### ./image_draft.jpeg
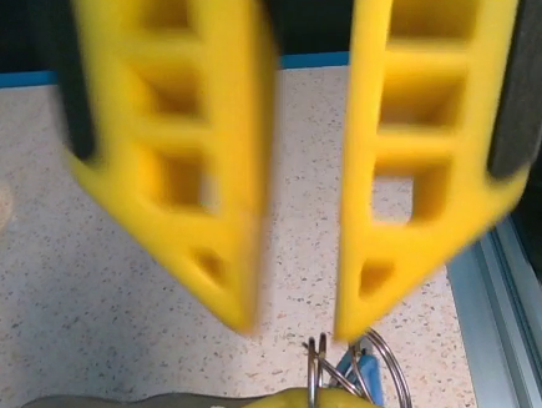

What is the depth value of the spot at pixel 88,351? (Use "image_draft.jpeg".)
approx. 30.4 centimeters
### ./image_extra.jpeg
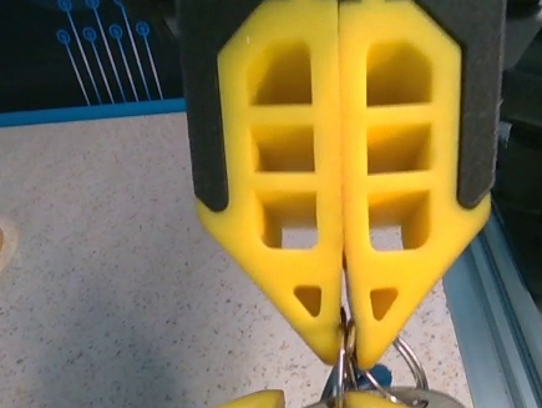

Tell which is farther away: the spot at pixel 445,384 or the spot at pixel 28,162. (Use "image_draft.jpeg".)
the spot at pixel 28,162
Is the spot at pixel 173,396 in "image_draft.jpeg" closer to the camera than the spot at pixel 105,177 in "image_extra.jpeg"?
yes
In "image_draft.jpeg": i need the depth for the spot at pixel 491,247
approx. 33.1 centimeters
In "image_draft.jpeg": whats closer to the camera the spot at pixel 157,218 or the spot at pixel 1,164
the spot at pixel 157,218
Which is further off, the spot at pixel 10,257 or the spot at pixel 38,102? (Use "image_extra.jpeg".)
the spot at pixel 38,102
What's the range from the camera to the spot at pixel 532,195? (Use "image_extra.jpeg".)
approx. 34.5 centimeters
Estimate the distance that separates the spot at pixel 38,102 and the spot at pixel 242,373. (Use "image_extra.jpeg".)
approx. 60.6 centimeters
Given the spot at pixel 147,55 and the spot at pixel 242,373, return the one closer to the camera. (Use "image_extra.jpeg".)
the spot at pixel 242,373
